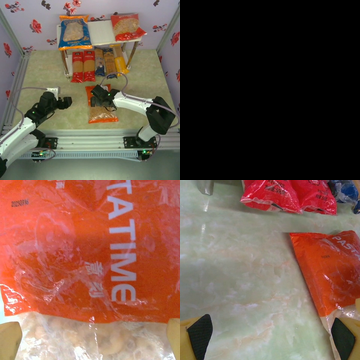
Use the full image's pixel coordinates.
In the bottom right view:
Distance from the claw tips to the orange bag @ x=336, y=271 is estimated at 19.8 cm.
